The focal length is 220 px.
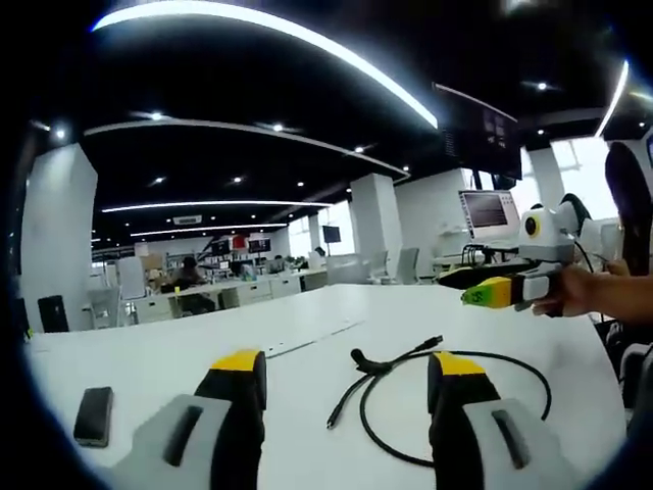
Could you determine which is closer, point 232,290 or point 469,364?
point 469,364

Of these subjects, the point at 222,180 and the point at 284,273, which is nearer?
the point at 284,273

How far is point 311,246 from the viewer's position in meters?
5.672

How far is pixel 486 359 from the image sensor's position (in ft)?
0.812

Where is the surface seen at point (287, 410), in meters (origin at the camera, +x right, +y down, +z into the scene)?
(-0.072, 0.206, 0.216)

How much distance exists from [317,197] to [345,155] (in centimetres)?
197.9

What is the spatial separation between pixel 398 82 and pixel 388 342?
7.473 ft

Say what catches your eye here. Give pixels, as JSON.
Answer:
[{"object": "thin black charging cable", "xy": [375, 368]}, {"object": "white matte desk", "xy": [153, 357]}]

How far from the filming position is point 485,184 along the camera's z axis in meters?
3.338

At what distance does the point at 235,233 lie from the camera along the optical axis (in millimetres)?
5841

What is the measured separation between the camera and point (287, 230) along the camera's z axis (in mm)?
5992

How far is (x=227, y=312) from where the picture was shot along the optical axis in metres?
0.795

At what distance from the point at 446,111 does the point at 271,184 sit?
4.381 m

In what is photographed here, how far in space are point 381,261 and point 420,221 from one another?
71.14 inches

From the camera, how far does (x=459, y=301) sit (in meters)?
0.572

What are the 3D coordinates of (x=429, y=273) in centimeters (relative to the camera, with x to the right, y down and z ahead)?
(191.1, 48.9, 452.7)

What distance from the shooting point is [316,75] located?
1.825 metres

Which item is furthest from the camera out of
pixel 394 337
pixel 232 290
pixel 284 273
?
pixel 284 273
